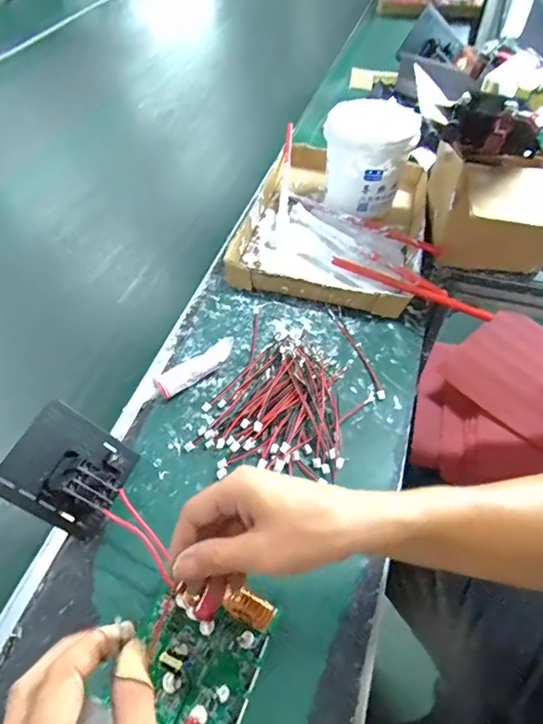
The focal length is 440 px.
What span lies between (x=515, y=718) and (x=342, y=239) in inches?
22.66

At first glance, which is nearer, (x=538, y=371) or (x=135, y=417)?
(x=135, y=417)

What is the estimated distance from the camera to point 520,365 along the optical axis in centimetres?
97.9

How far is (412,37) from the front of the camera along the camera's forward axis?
89.3 cm

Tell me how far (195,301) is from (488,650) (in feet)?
1.694

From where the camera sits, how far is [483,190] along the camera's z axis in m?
0.472

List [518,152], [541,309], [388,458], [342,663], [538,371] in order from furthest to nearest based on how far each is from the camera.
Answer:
[538,371], [541,309], [518,152], [388,458], [342,663]

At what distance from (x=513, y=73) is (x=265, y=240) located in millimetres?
468

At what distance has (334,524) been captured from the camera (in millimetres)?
264

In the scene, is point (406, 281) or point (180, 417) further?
point (406, 281)

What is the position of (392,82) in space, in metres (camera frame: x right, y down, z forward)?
(0.245, -0.567, 0.896)

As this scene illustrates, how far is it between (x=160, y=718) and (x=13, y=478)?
20.8 centimetres

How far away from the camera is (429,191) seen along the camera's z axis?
0.676 meters

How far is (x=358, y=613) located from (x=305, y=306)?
1.115ft

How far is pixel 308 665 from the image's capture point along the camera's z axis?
0.326 metres

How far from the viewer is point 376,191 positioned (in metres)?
0.640

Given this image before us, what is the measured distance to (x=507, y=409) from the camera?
3.185ft

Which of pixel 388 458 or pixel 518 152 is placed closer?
pixel 388 458

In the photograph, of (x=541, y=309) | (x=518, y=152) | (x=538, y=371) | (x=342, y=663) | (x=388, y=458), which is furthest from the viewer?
(x=538, y=371)

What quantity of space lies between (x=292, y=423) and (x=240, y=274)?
0.722 ft

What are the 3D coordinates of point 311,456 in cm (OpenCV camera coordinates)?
(3.9, 9.1, 42.7)

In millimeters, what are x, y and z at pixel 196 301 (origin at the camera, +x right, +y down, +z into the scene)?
(-97, -78, 567)

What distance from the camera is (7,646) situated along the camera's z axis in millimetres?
343
